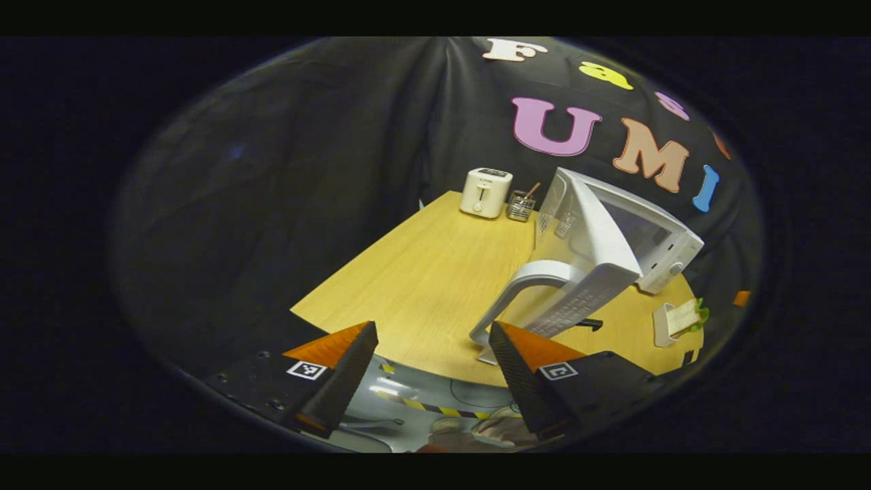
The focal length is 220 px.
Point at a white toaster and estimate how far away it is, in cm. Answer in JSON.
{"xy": [485, 192], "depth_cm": 62.6}
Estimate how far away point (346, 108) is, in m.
0.420
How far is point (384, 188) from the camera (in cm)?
72.8
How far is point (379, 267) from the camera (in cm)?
42.2
